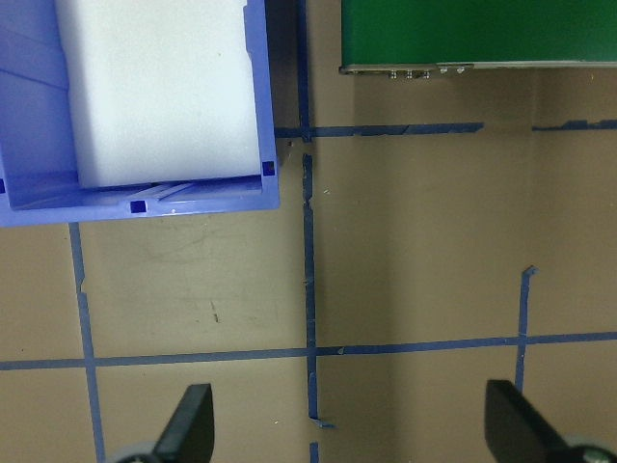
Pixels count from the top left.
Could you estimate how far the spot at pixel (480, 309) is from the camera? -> 49.7 cm from the camera.
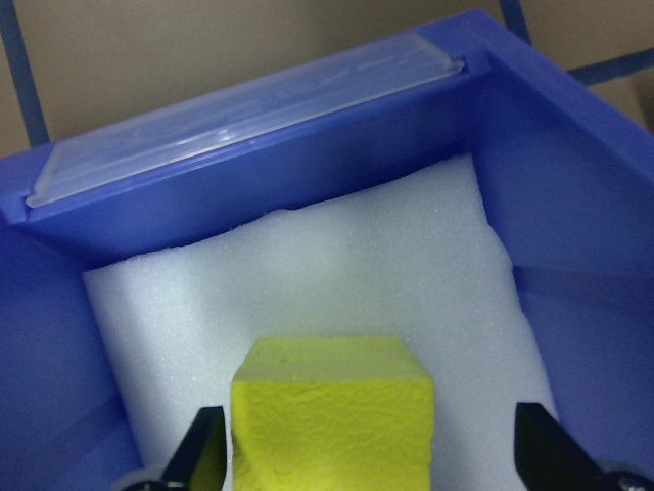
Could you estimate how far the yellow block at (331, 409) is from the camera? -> 13.4 cm from the camera.
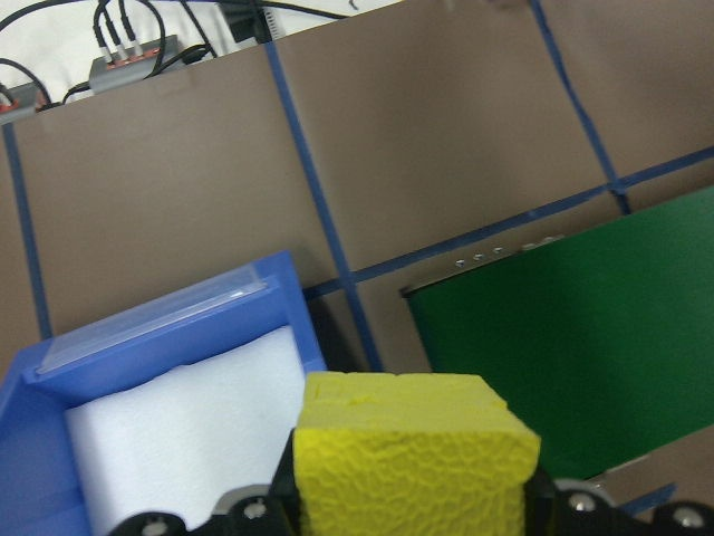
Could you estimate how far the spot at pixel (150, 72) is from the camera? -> 45.7 cm from the camera.
